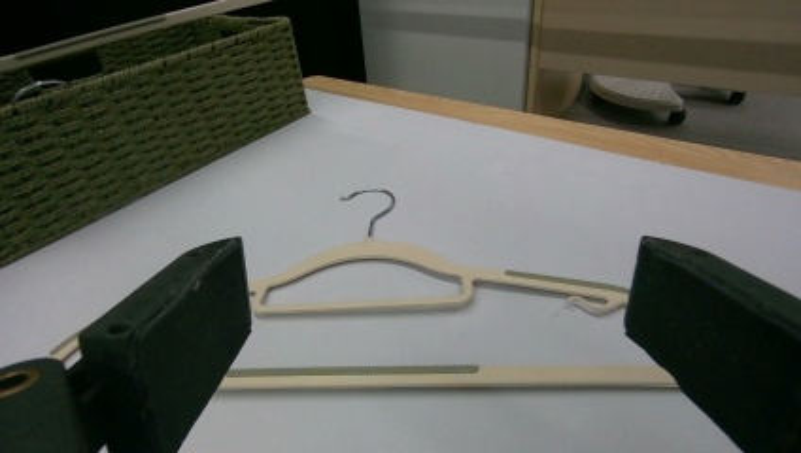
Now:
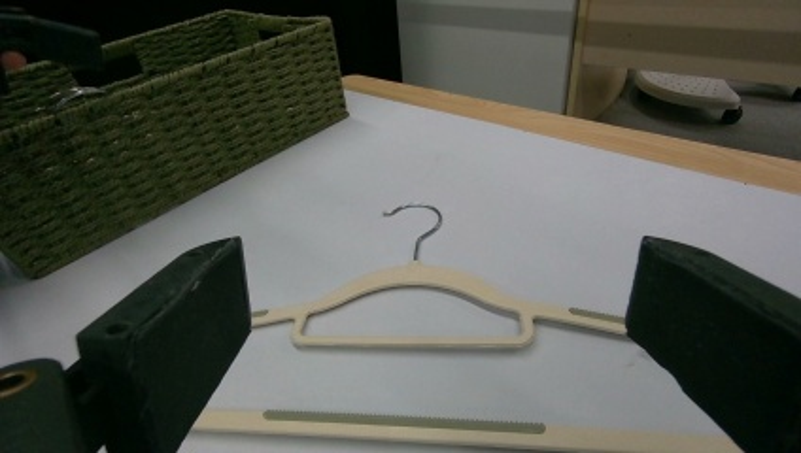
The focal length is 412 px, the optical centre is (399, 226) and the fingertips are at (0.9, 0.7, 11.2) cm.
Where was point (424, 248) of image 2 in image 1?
[377, 226]
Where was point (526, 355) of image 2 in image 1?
[465, 312]
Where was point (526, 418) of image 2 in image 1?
[463, 361]
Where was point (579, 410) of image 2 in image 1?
[509, 353]
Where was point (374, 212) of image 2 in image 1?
[332, 197]
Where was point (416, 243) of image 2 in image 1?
[371, 222]
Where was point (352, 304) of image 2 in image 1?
[309, 277]
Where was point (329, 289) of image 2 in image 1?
[288, 265]
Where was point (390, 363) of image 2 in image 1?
[343, 324]
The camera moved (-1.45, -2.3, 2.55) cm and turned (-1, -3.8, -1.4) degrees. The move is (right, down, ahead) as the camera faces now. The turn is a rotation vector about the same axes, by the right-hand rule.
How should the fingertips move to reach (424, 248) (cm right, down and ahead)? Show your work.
In image 1: (377, 226)
Lens distortion: small
Without the rotation = (377, 226) rotated by (1, 3.8, 1.4) degrees = (404, 219)
Parallax in y = 219 − 248 = -29 px
Pixels from centre = 219 − 226 = -7 px
Depth = (focal length × move down − pixels from centre × move ahead) ÷ parallax = (412 × (-2.3) − (-7) × 2.55) ÷ (-29) = (-947.6 − (-17.85)) ÷ (-29) = -929.75 ÷ (-29) = 32.1 cm
Right of the camera = (x − centre x) × depth ÷ focal length = (424 − 399) × 32.1 ÷ 412 = 1.9 cm
Down from the camera = (y − centre y) × depth ÷ focal length = (248 − 226) × 32.1 ÷ 412 = 1.7 cm
From the fingertips = (right, down, depth) − fingertips = (1.9, 1.7, 32.1) − (0.9, 0.7, 11.2) = (1.0, 1.0, 20.9) cm
Would the fingertips close on that exact spot? no
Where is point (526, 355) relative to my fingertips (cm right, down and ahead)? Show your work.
In image 1: (465, 312)
Lens distortion: small
Without the rotation = (465, 312) rotated by (1, 3.8, 1.4) degrees = (491, 308)
Parallax in y = 308 − 355 = -47 px
Pixels from centre = 308 − 226 = 82 px
Depth = (focal length × move down − pixels from centre × move ahead) ÷ parallax = (412 × (-2.3) − 82 × 2.55) ÷ (-47) = (-947.6 − 209.1) ÷ (-47) = -1156.7 ÷ (-47) = 24.6 cm
Right of the camera = (x − centre x) × depth ÷ focal length = (526 − 399) × 24.6 ÷ 412 = 7.6 cm
Down from the camera = (y − centre y) × depth ÷ focal length = (355 − 226) × 24.6 ÷ 412 = 7.7 cm
From the fingertips = (right, down, depth) − fingertips = (7.6, 7.7, 24.6) − (0.9, 0.7, 11.2) = (6.7, 7.0, 13.4) cm
Would the fingertips close on that exact spot? no
